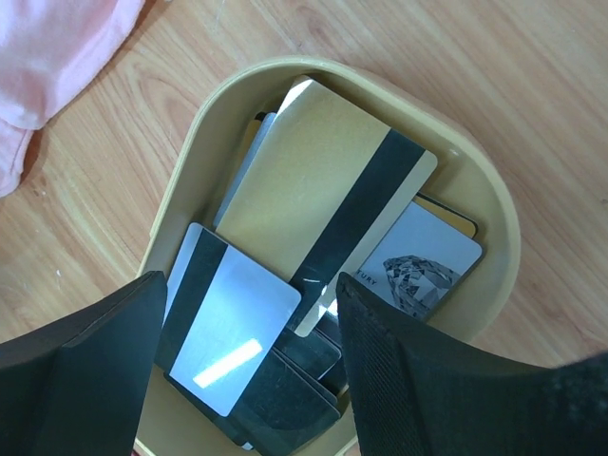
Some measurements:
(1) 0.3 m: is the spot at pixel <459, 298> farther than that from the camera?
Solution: nope
